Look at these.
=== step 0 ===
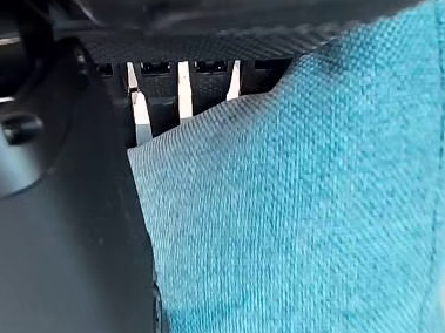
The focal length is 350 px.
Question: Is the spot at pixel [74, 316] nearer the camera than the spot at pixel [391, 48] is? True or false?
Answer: True

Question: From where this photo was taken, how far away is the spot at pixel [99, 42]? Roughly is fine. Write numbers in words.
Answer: Six centimetres

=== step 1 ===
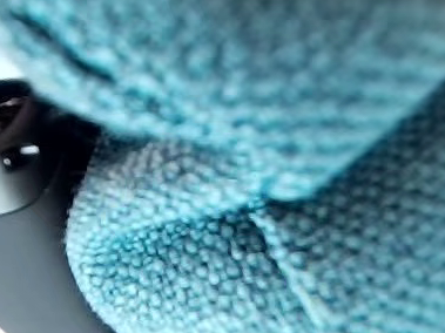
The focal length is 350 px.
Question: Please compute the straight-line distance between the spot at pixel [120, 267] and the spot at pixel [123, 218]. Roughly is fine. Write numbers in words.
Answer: One centimetre

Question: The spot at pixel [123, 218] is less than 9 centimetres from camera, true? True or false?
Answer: True

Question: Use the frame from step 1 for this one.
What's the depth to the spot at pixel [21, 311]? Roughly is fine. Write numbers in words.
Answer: Seven centimetres

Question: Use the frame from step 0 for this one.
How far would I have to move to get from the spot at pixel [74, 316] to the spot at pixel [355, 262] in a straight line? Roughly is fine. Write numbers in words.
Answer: Seven centimetres

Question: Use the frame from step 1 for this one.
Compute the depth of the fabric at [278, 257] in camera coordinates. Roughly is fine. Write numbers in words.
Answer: Five centimetres

